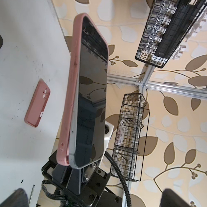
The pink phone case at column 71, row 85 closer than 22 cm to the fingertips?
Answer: yep
